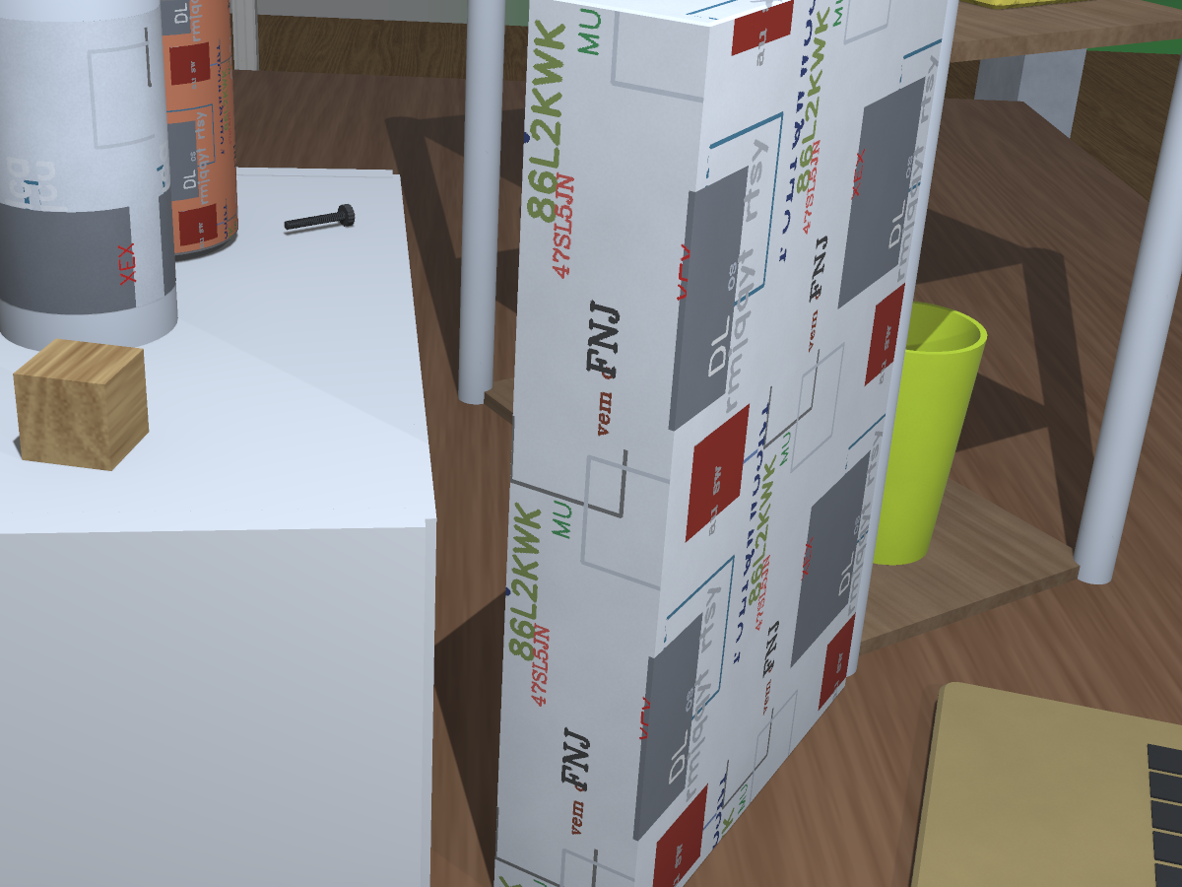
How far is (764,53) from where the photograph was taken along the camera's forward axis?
1.465 ft

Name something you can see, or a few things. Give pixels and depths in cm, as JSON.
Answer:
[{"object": "bolt", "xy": [341, 216], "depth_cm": 70.9}]

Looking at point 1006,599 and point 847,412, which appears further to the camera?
point 1006,599

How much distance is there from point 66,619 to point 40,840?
81 millimetres

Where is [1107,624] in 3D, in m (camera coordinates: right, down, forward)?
(0.242, 0.085, 0.759)

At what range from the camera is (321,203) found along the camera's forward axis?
74.0 centimetres

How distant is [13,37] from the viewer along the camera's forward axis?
0.523 meters

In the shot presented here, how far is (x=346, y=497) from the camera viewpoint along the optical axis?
487 mm

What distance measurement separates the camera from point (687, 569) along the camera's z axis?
1.637ft

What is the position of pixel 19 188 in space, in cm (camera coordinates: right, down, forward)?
(-19.3, -8.6, 54.6)

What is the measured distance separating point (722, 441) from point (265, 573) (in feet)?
0.468

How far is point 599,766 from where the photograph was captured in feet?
1.714

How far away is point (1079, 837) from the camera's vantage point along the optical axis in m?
0.598

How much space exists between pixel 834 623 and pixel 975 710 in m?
0.071

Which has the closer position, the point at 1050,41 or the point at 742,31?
the point at 742,31

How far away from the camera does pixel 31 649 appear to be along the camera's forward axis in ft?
1.548

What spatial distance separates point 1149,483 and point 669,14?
0.574m

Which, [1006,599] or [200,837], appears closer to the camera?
[200,837]
